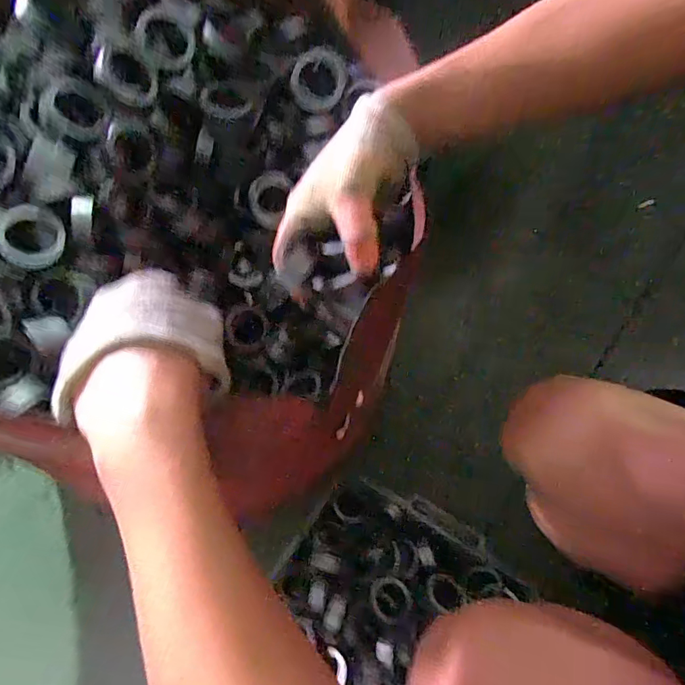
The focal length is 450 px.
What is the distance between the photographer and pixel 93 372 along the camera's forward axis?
231 millimetres

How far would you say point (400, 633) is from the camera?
0.511 m

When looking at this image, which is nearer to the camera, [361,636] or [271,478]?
[361,636]

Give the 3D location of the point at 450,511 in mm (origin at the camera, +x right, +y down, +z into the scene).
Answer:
(146, 229, 591)

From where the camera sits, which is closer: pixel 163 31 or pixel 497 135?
pixel 497 135

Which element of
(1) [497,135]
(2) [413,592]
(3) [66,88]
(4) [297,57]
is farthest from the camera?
(2) [413,592]

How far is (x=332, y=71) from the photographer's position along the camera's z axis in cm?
49.4

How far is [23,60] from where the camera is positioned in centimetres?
45.5

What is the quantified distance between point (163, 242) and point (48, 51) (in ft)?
0.619

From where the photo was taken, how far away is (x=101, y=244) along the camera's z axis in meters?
0.461

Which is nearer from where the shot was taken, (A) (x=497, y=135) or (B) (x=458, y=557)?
(A) (x=497, y=135)

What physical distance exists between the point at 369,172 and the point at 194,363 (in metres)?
0.170

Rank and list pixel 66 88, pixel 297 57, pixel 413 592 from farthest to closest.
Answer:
pixel 413 592
pixel 297 57
pixel 66 88

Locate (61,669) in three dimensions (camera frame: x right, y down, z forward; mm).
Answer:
(-502, 588, 794)

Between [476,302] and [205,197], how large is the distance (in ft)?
1.071

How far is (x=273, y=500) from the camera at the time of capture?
58.5cm

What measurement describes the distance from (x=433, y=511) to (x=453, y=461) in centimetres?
7.2

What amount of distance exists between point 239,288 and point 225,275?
0.86 inches

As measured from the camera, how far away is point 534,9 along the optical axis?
30.8cm

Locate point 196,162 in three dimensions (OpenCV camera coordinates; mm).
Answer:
(-157, -192, 511)

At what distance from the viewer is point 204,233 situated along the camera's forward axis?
0.526 meters

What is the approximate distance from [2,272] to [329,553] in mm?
459

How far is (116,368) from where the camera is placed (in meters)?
0.233
